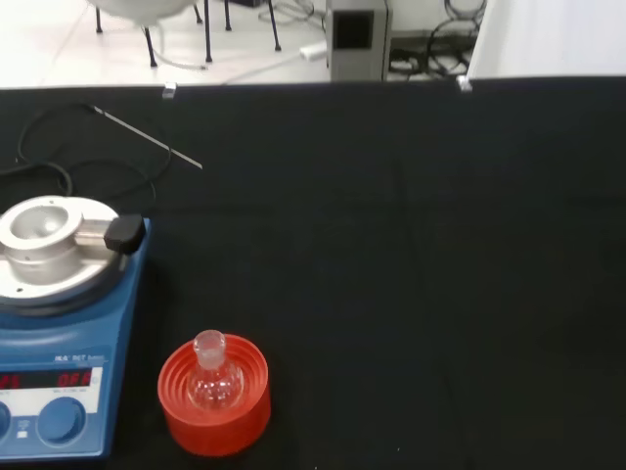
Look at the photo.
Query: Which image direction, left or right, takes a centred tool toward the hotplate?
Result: left
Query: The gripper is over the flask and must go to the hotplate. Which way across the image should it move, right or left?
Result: left
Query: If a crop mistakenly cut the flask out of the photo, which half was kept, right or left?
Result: right
